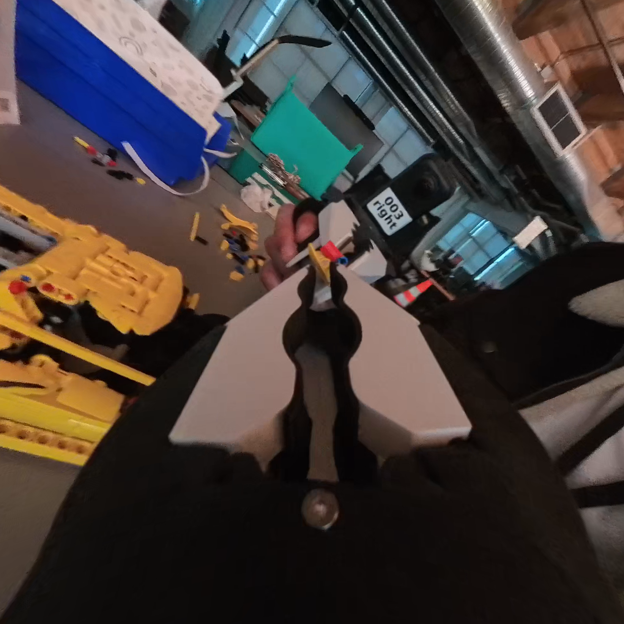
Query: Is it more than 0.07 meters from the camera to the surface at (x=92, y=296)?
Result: yep
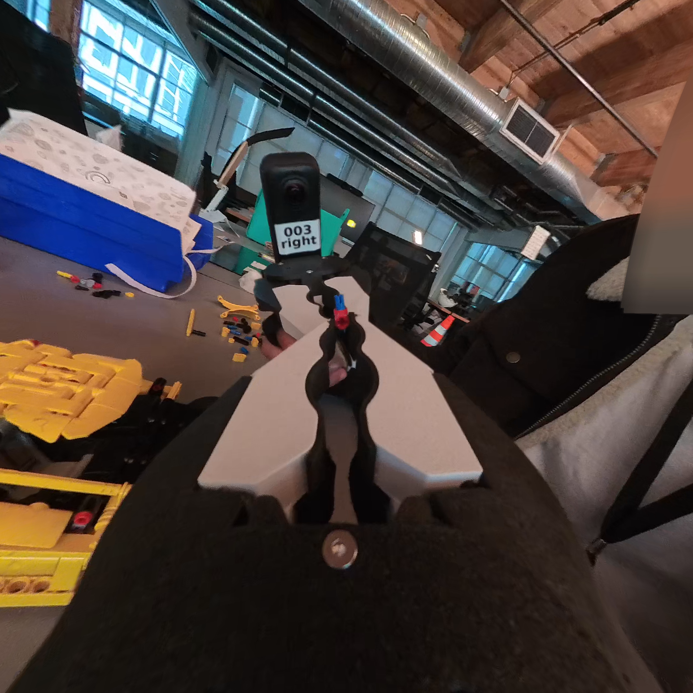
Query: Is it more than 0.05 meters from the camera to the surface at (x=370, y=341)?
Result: yep
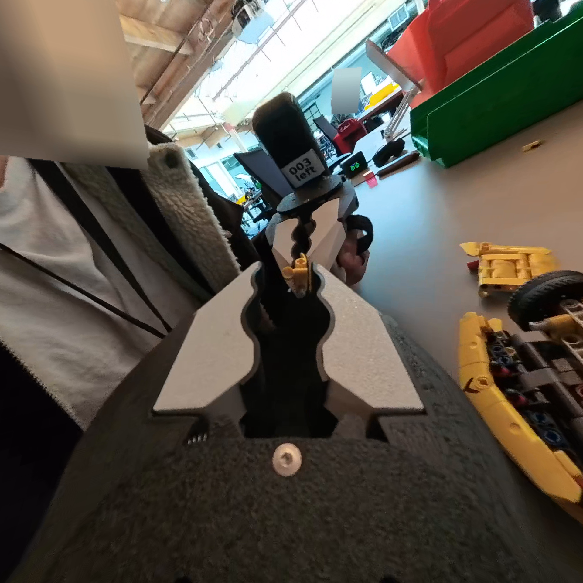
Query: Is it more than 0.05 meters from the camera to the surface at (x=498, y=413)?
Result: yep
